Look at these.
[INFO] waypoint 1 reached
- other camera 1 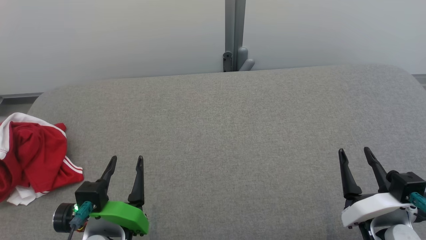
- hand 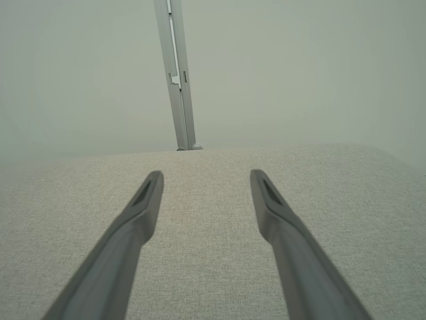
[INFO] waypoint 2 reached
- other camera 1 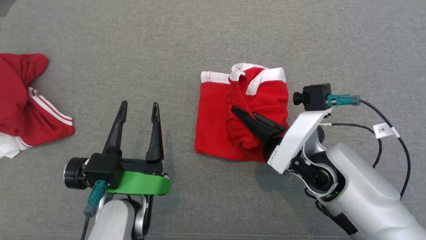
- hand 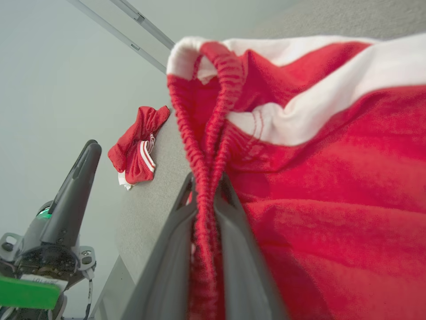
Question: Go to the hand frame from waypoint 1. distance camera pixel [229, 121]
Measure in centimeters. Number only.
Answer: 77.5

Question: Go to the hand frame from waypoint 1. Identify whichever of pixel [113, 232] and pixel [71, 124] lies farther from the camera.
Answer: pixel [71, 124]

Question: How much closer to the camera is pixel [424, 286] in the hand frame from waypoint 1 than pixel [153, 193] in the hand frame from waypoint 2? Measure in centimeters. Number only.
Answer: 14.4

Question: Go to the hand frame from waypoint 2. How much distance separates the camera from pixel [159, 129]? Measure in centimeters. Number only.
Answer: 47.2

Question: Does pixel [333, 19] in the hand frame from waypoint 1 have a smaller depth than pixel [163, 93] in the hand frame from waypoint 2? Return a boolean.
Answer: True

